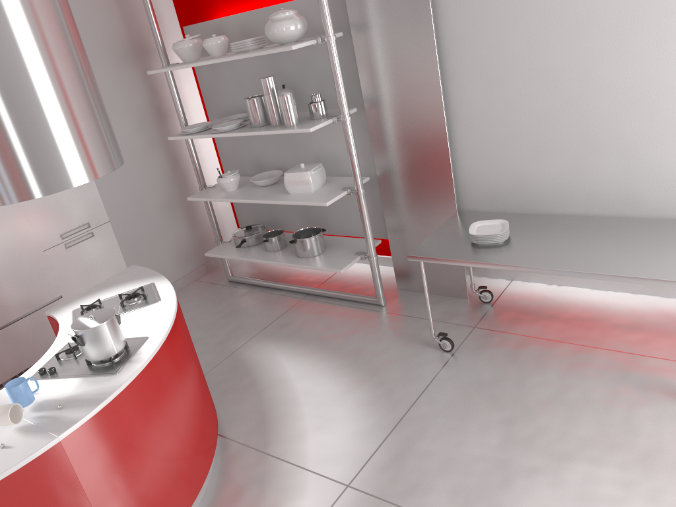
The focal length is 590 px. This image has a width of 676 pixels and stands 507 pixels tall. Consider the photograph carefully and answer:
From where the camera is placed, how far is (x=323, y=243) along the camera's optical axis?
4494mm

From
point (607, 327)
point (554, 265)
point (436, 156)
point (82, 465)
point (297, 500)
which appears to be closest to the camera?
point (82, 465)

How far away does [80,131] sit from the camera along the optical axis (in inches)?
93.6

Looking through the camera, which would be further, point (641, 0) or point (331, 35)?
point (331, 35)

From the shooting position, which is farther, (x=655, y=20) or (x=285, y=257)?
(x=285, y=257)

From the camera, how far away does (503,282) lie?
4.37 meters

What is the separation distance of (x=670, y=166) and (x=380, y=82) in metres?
1.81

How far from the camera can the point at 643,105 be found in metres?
3.11

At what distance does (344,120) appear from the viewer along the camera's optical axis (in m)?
3.85

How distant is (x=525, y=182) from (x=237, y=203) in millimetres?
2708

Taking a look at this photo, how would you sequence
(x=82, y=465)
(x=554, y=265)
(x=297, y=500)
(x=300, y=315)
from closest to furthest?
(x=82, y=465)
(x=297, y=500)
(x=554, y=265)
(x=300, y=315)

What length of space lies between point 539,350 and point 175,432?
7.00 feet

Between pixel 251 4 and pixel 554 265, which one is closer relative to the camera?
pixel 554 265

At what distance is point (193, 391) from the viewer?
116 inches

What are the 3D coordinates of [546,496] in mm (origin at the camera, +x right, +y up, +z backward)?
(909, -1058, -2547)

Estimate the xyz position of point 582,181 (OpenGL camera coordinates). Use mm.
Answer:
(1449, 424, -3469)

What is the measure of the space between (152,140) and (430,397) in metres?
3.34

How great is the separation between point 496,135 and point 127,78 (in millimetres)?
3103

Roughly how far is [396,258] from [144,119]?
2.50m

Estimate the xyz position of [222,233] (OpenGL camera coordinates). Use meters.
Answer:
(-1.15, 0.20, -5.86)

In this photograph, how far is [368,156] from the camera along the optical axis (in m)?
4.30

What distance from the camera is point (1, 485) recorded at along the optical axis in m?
2.02

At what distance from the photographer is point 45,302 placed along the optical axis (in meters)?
4.50
